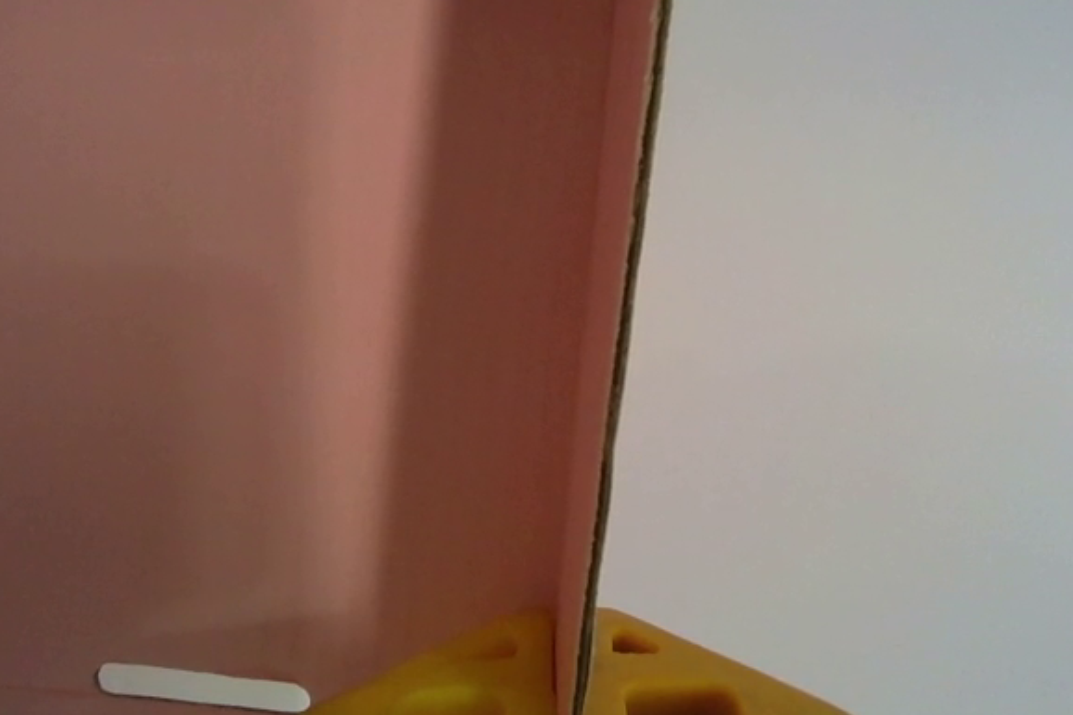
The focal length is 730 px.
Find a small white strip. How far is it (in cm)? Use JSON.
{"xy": [147, 682], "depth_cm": 13.1}
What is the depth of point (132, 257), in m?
0.118
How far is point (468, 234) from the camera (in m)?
0.120
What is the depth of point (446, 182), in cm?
11.9
